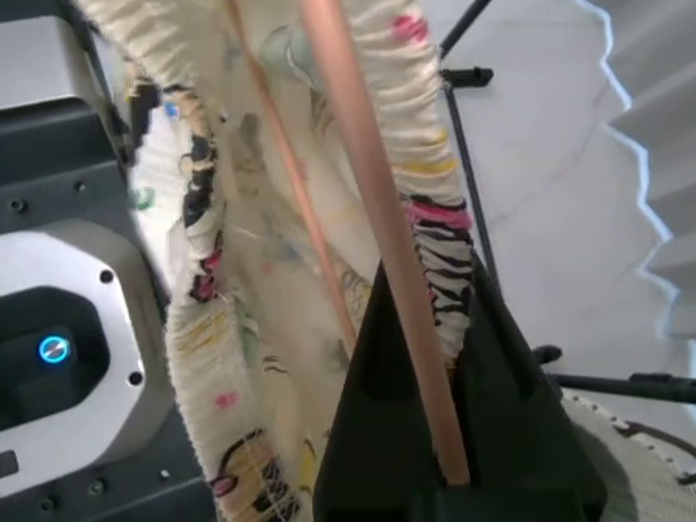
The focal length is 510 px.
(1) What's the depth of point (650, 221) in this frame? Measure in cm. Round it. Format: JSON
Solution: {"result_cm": 134}
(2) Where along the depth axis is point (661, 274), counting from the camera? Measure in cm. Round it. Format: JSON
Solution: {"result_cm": 129}
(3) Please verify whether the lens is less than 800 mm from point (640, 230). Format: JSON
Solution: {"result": false}
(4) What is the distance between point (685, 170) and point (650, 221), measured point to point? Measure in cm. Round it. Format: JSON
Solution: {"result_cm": 17}
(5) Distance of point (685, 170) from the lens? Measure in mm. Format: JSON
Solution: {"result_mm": 1220}
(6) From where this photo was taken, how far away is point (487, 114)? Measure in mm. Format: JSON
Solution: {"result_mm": 1247}
